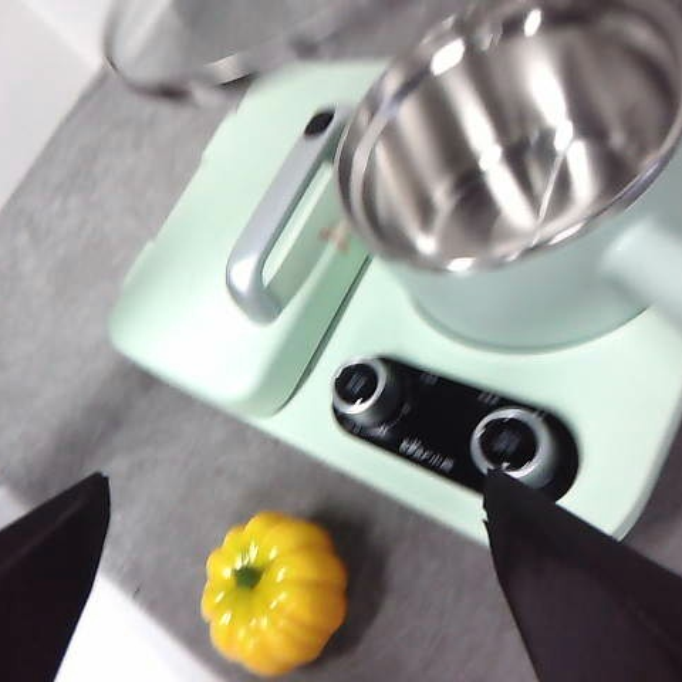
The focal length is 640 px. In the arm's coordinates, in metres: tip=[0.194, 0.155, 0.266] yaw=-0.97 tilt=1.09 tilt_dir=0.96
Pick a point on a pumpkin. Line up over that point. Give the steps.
Pumpkin: at (272, 593)
Where the gripper would land: (596, 666)
Gap right in the image ≈ -0.141 m
Gap up in the image ≈ 0.037 m
Image right, in the arm's axes = (cos(yaw), sin(yaw)) = (cos(-0.97), sin(-0.97)) = (0.565, -0.825)
Image up, in the arm's axes = (-sin(yaw), cos(yaw)) = (0.825, 0.565)
Move = gap right * image right + gap up * image up = -0.141 * (0.565, -0.825) + 0.037 * (0.825, 0.565) = (-0.049, 0.137) m
Goal = tip + move = (0.194, 0.155) + (-0.049, 0.137) = (0.145, 0.292) m
Distance to move = sqrt((-0.049)^2 + 0.137^2) = 0.145 m
Lined up to begin with (within 0.02 m)? 0.145 >= 0.02, so no
